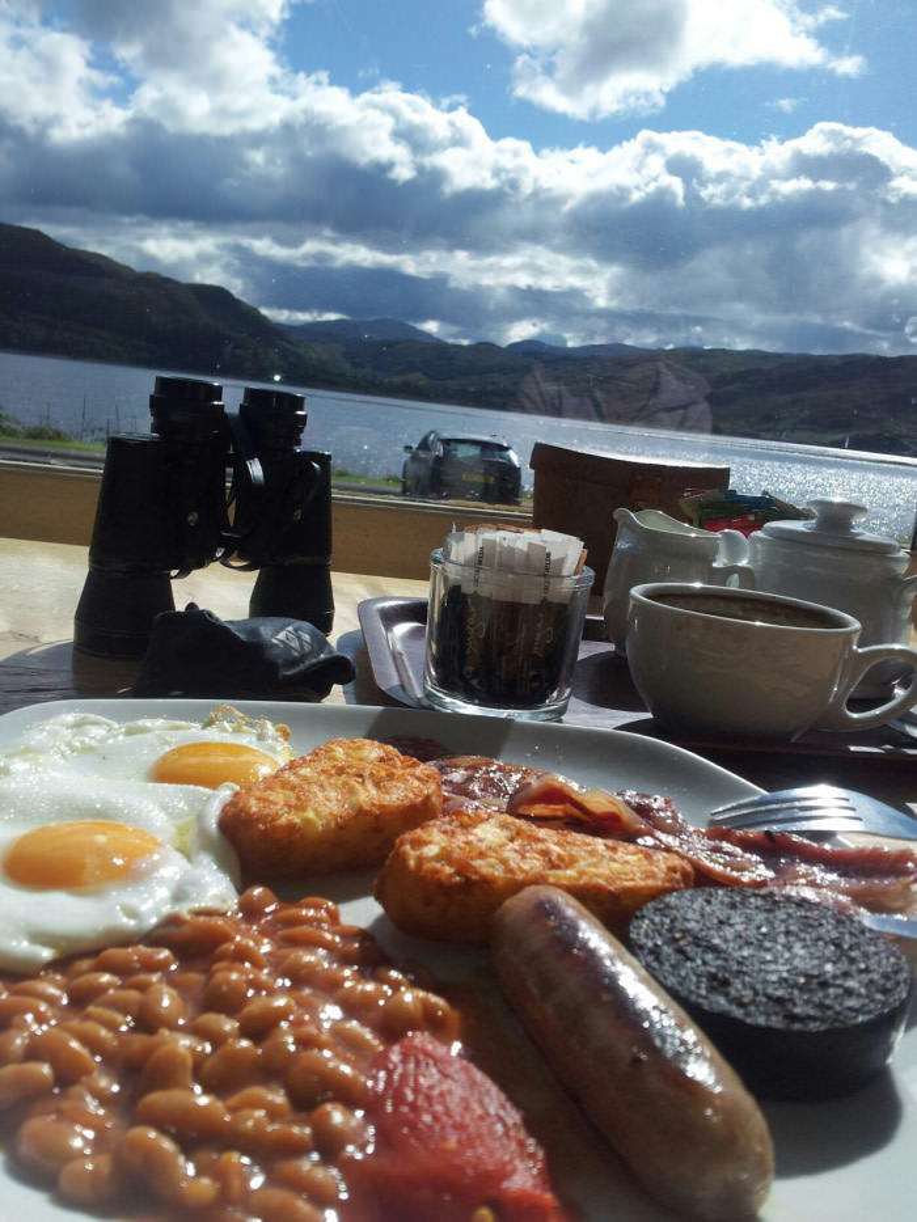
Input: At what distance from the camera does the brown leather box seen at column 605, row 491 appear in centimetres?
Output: 102.6 cm
